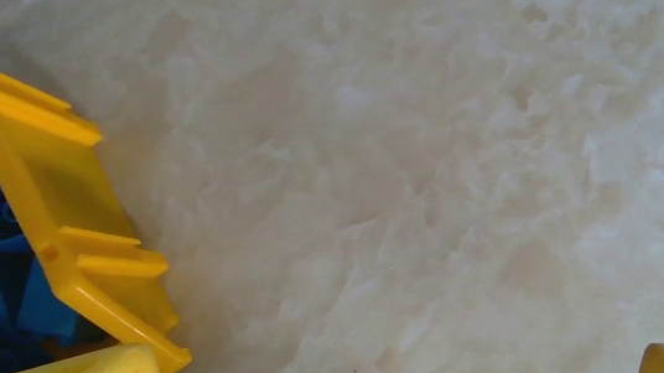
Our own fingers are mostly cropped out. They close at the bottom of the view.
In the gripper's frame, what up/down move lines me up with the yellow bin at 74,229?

down: 3.1 centimeters

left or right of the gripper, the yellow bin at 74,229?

left

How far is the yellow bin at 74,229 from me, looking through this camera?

19.9 centimeters

